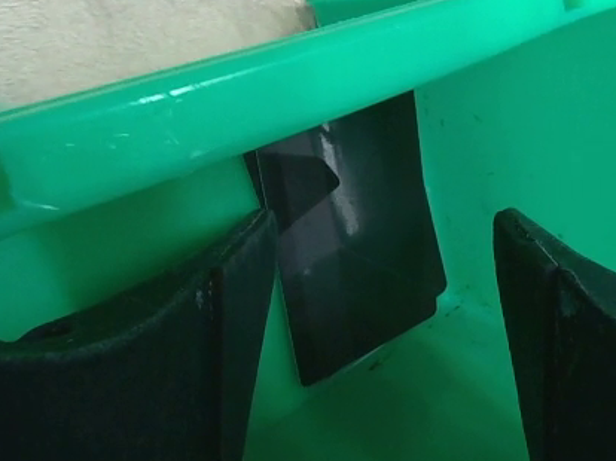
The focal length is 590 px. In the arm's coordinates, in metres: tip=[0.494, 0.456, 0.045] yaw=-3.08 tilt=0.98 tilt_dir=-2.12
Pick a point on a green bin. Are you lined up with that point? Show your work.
Green bin: pixel (601, 121)
Going straight down, the gripper lands at: (345, 209)
Error right in the image: about 0.029 m
Error up in the image: about 0.026 m
Image right, in the arm's axes = (cos(yaw), sin(yaw)) = (cos(-3.08), sin(-3.08)) = (-0.998, -0.062)
Image up, in the arm's axes = (-sin(yaw), cos(yaw)) = (0.062, -0.998)
Move = error right * image right + error up * image up = 0.029 * (-0.998, -0.062) + 0.026 * (0.062, -0.998) = (-0.027, -0.028) m
New position = tip + move = (0.494, 0.456) + (-0.027, -0.028) = (0.467, 0.428) m
Length of the move = sqrt((-0.027)^2 + (-0.028)^2) = 0.039 m
Lined up (within 0.02 m)? 0.039 >= 0.02, so no
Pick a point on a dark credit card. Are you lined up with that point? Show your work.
Dark credit card: pixel (356, 240)
Going straight down, the gripper lands at: (345, 209)
Error right in the image: about 0.003 m
Error up in the image: about -0.010 m
Image right, in the arm's axes = (cos(yaw), sin(yaw)) = (cos(-3.08), sin(-3.08)) = (-0.998, -0.062)
Image up, in the arm's axes = (-sin(yaw), cos(yaw)) = (0.062, -0.998)
Move = error right * image right + error up * image up = 0.003 * (-0.998, -0.062) + (-0.010) * (0.062, -0.998) = (-0.004, 0.010) m
New position = tip + move = (0.494, 0.456) + (-0.004, 0.010) = (0.490, 0.466) m
Length of the move = sqrt((-0.004)^2 + 0.010^2) = 0.011 m
Lined up (within 0.02 m)? 0.011 < 0.02, so yes
